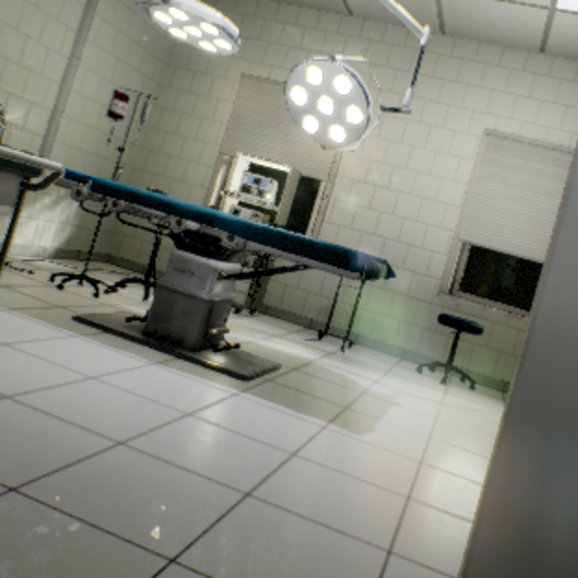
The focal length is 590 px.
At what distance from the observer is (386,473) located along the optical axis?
264cm

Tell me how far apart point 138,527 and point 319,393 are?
2029 millimetres

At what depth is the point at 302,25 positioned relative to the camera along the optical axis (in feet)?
20.4

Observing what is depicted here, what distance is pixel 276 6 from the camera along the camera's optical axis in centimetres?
632

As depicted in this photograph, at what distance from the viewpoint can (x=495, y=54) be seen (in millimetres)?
5577

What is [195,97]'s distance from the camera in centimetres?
663

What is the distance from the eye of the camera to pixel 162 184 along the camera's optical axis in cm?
675

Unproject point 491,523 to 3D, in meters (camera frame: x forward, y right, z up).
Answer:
(0.83, 0.29, -0.32)

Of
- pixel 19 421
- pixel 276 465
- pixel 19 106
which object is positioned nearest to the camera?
pixel 19 421

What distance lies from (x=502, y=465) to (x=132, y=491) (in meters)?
1.39

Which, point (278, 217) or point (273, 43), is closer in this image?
point (278, 217)

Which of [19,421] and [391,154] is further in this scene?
[391,154]

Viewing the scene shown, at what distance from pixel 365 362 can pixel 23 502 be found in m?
3.71

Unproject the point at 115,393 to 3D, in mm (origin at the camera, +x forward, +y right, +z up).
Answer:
(2756, -732, -435)

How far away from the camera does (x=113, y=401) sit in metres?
2.66

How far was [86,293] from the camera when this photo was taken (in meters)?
4.83

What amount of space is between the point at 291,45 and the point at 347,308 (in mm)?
2914

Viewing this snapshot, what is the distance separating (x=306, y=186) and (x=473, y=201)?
179 cm

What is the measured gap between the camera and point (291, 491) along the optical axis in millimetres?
2213

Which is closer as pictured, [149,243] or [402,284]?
[402,284]

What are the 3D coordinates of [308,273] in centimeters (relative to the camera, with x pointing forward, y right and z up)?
(621, 23, 19)

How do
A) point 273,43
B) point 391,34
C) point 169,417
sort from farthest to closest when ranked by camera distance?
point 273,43, point 391,34, point 169,417

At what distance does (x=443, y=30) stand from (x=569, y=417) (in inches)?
225
